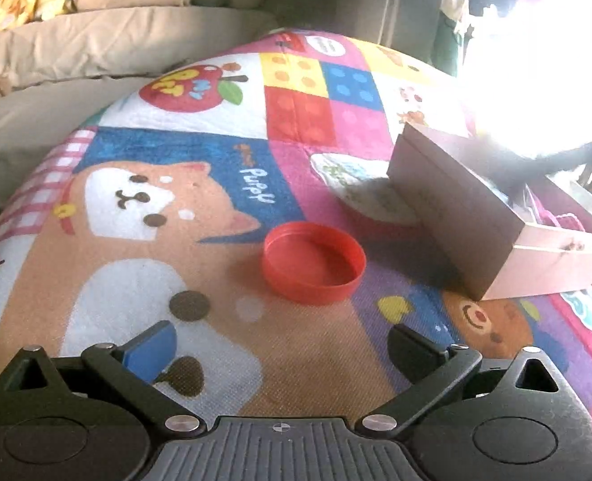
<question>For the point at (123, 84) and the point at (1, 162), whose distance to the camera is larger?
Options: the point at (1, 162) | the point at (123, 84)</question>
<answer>the point at (123, 84)</answer>
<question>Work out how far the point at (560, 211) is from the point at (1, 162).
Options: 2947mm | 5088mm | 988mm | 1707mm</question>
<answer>988mm</answer>
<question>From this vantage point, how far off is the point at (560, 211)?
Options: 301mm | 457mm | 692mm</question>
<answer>301mm</answer>
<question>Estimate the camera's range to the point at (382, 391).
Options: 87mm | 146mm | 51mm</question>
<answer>146mm</answer>
